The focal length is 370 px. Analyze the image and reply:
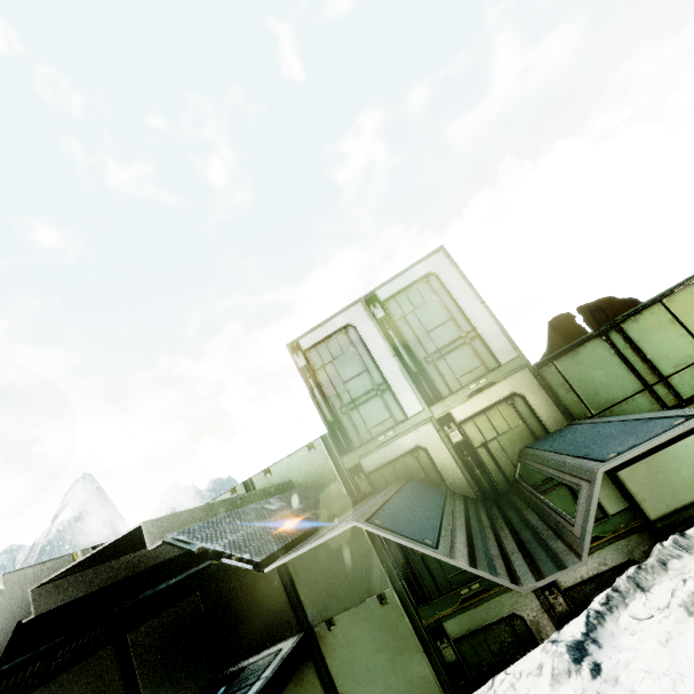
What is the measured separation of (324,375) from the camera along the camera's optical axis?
23.0 feet

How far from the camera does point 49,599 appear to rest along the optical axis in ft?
12.4

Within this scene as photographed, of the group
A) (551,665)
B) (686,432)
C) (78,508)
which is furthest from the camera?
(78,508)

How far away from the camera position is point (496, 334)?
20.6 ft

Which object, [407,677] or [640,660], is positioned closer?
[640,660]

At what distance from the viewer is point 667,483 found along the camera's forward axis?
5.06 m

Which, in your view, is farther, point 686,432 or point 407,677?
point 407,677

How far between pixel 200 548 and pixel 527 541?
9.83 ft

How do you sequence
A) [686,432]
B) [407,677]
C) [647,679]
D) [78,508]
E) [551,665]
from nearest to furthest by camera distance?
[647,679] → [551,665] → [686,432] → [407,677] → [78,508]

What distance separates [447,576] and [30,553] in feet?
296

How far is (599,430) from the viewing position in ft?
12.7

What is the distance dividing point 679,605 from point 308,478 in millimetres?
5083

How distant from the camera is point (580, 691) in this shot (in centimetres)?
388

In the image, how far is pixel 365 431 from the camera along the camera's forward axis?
6.56 meters

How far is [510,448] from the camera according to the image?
585cm

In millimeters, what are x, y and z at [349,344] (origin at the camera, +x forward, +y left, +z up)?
(7019, -45, 32)

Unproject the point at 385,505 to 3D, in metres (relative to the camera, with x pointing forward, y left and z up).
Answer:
(3.73, -0.40, -1.64)

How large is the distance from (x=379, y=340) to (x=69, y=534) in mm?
86239

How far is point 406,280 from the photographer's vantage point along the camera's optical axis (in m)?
6.96

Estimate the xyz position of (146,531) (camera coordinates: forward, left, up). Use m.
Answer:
(3.48, 1.94, -1.79)

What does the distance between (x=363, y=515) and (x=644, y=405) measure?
4.74 meters

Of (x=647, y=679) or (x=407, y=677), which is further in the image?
(x=407, y=677)

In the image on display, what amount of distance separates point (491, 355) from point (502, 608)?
152 inches
